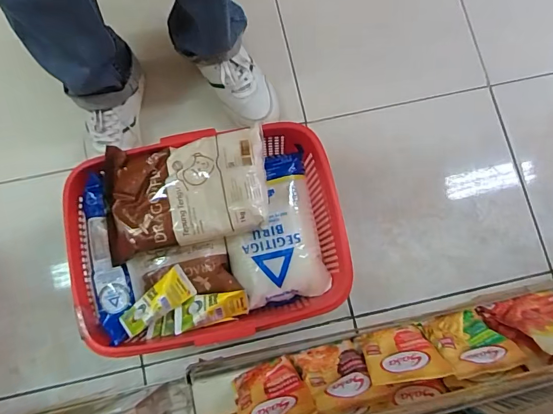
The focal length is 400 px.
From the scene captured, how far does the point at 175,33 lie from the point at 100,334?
525 mm

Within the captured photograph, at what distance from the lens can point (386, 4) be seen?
939 millimetres

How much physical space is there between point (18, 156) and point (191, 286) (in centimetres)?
56.5

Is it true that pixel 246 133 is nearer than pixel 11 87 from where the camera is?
Yes

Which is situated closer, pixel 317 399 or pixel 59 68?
pixel 317 399

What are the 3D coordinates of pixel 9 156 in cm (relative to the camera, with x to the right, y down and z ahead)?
(-57.1, -10.8, 86.7)

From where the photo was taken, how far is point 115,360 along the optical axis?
0.743m

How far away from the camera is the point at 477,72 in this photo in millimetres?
859

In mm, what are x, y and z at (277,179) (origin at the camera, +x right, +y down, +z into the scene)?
(1, -41, 609)

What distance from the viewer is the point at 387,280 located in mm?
755

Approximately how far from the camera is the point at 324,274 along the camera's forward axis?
0.620 meters

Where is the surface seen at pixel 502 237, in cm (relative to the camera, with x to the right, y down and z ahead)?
(44.5, 6.0, 79.5)

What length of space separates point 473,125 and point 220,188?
580mm

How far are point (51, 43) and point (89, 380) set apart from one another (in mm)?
563

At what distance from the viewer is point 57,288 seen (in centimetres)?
76.4

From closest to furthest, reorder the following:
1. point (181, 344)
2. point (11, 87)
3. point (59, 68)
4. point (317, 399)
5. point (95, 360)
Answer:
1. point (317, 399)
2. point (181, 344)
3. point (59, 68)
4. point (95, 360)
5. point (11, 87)

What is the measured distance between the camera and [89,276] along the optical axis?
1.914ft

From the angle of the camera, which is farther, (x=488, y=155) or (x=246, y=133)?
(x=488, y=155)

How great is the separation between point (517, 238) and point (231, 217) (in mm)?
593

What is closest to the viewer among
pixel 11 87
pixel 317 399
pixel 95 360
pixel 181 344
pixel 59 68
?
pixel 317 399

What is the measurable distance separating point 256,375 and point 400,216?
1.346ft

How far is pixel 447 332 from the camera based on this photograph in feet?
1.895

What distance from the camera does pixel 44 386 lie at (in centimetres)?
71.9
